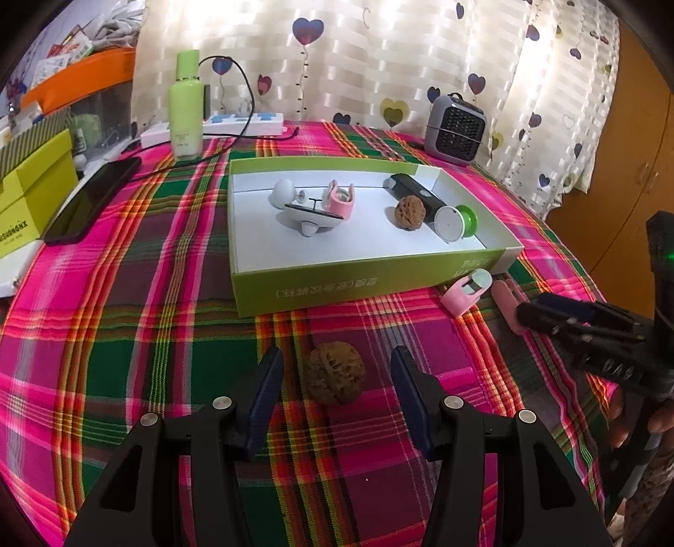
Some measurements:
Before the grasp: does the brown walnut at <333, 373> fit within a 10 millimeters grip aperture? Answer in JSON. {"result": false}
Work out whether the pink clip at <339, 202> or the power strip at <266, 126> is the more distant one. Answer in JSON. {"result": "power strip"}
Measure the straight-line distance from the grey heater at <455, 128> to the brown walnut at <333, 373>. Answer in mm. Answer in JSON. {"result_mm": 481}
